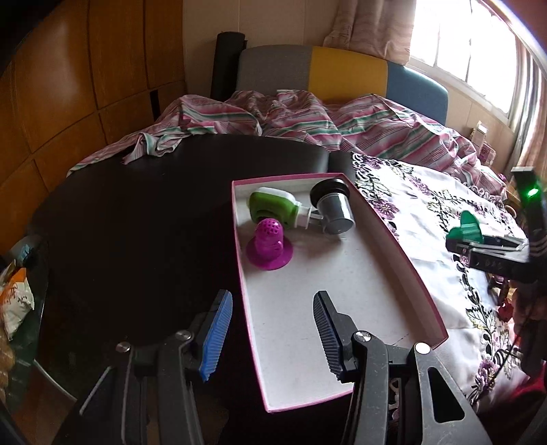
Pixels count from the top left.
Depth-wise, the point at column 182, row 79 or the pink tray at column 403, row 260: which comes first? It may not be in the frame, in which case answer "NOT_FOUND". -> the pink tray at column 403, row 260
